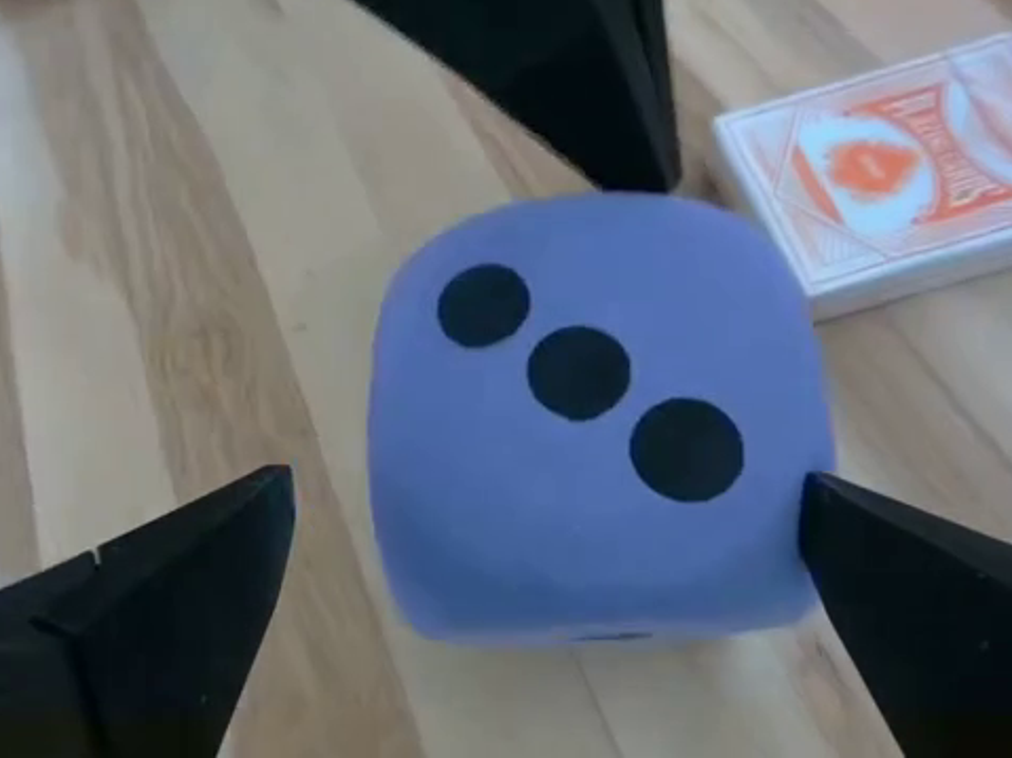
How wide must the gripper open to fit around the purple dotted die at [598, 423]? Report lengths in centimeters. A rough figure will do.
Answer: about 7 cm
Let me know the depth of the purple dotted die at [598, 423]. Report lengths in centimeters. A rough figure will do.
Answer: about 11 cm
